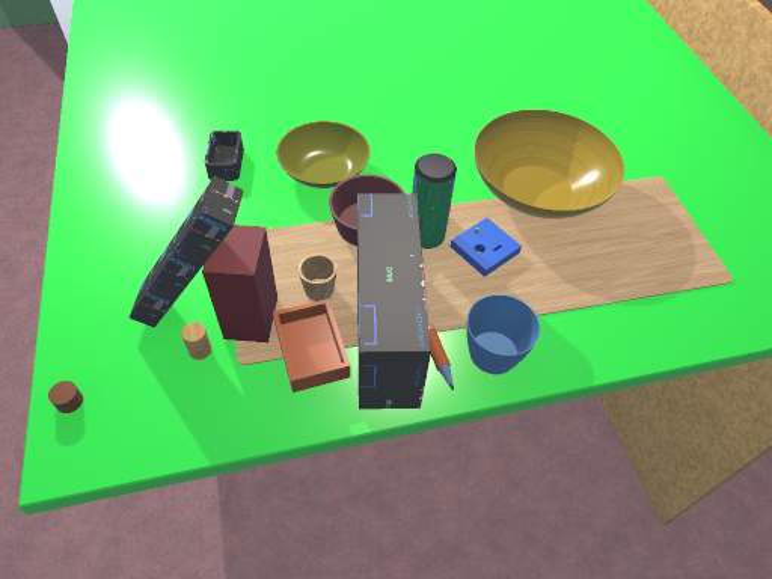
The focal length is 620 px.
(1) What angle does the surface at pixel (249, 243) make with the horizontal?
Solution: 0°.
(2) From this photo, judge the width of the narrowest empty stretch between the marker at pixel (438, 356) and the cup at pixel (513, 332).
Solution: 1.1 inches.
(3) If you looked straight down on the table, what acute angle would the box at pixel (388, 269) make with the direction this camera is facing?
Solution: 5°.
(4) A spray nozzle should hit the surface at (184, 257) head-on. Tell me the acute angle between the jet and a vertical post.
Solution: 89°.
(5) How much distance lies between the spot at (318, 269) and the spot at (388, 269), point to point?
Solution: 6.4 inches.
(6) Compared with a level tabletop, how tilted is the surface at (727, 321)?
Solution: 0°.
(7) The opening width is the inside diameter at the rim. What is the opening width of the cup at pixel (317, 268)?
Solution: 1.7 inches.
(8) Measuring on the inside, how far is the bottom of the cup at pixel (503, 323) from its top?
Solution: 2.5 inches.
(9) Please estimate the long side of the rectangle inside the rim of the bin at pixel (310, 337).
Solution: 3.5 inches.
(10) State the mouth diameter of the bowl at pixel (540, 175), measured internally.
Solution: 8.4 inches.
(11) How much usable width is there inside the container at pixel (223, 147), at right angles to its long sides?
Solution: 1.5 inches.
